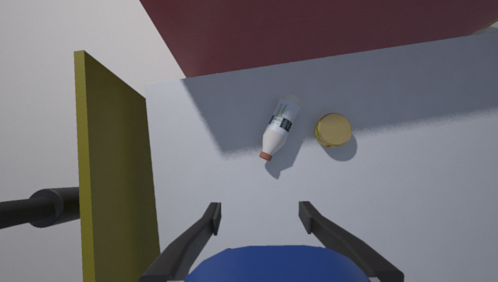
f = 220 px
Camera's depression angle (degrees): 81
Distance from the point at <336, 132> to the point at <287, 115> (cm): 13
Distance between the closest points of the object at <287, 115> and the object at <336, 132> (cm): 6
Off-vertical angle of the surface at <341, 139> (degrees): 89
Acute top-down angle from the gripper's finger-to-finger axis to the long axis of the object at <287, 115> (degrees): 64
